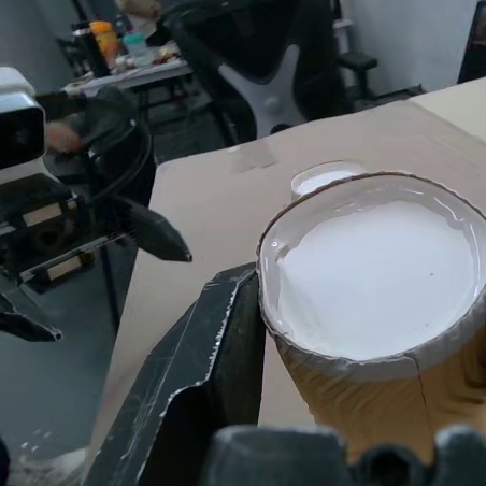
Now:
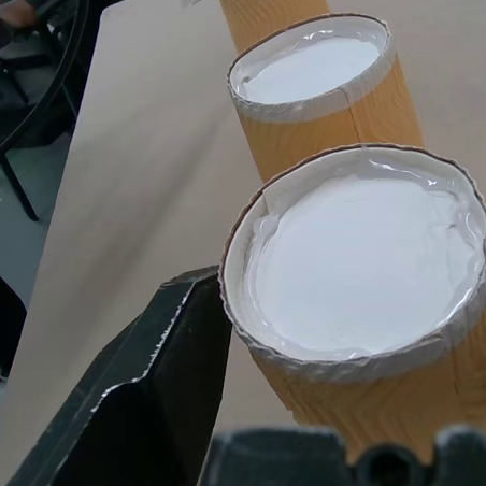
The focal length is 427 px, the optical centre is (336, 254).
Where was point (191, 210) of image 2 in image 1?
hidden
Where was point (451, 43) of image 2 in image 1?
hidden
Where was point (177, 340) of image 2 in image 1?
on the gripper
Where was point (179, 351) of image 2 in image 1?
on the gripper
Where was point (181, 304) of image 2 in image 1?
on the gripper
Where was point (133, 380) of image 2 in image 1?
on the gripper
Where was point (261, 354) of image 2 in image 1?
on the gripper
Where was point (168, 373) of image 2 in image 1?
on the gripper
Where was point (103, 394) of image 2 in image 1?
on the gripper
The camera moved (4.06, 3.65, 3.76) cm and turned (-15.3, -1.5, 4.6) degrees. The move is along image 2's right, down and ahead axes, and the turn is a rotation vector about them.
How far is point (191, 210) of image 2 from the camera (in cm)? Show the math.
In image 1: hidden, so can't triangulate
Estimated depth ~ 23.3 cm
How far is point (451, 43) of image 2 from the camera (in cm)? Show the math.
In image 1: hidden, so can't triangulate
Estimated depth ~ 27.6 cm
